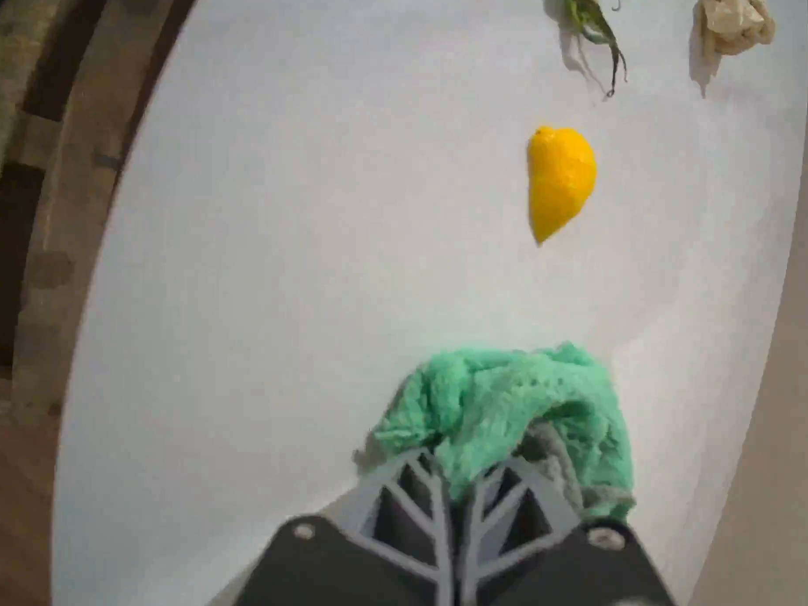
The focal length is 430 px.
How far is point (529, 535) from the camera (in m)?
0.082
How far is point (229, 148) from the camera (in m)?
0.073
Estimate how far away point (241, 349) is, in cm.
8.1
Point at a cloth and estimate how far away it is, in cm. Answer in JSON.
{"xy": [505, 407], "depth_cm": 9.8}
